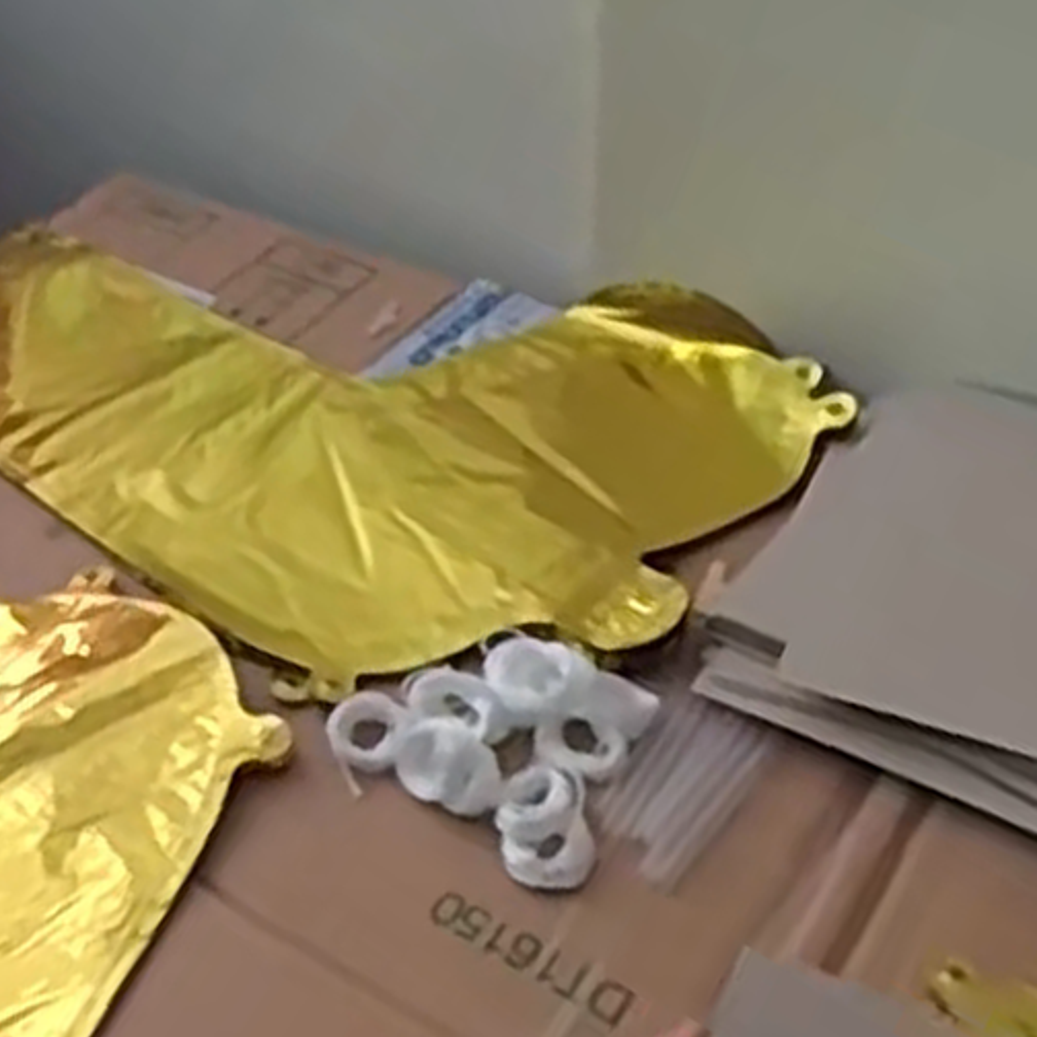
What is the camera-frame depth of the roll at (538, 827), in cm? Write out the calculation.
Edge pixels: (542, 763), (542, 892)
True span across the view: about 3.9 cm
Span in pixels = 892 - 763 = 129 px
Focal length: about 1650 px
Depth = focal length * true span / span in pixels = 1650 * 3.9 / 129 = 49.9 cm
